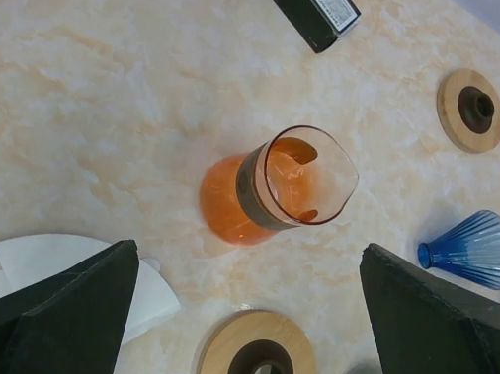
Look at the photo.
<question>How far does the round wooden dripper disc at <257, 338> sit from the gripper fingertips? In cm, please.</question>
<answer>23.9</answer>
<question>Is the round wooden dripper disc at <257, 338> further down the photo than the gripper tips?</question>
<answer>yes</answer>
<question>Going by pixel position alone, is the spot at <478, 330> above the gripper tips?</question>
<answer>no</answer>
